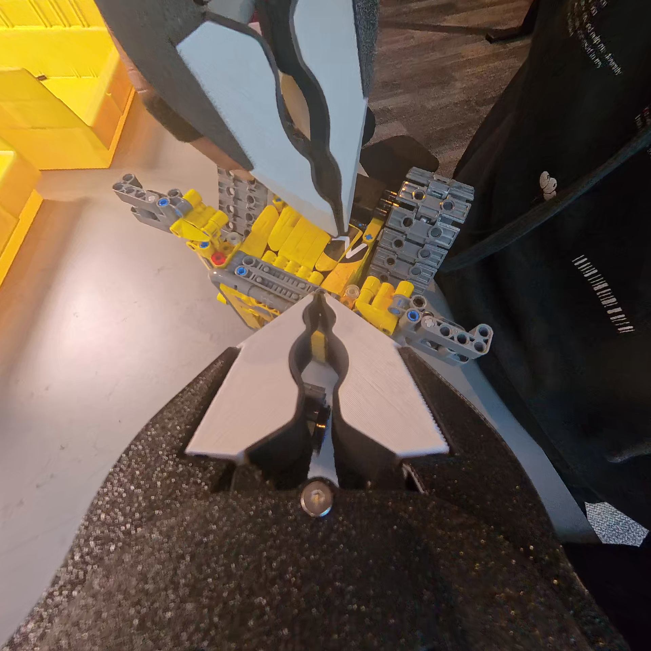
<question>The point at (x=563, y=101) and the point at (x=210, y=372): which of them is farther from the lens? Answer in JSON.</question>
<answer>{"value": "point at (x=563, y=101)"}</answer>
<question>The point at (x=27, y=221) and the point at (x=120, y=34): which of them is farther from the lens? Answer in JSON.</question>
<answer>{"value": "point at (x=27, y=221)"}</answer>
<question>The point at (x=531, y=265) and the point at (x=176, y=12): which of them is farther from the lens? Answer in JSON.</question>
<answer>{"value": "point at (x=531, y=265)"}</answer>
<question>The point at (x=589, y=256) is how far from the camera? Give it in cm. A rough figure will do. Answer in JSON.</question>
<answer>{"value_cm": 15}</answer>
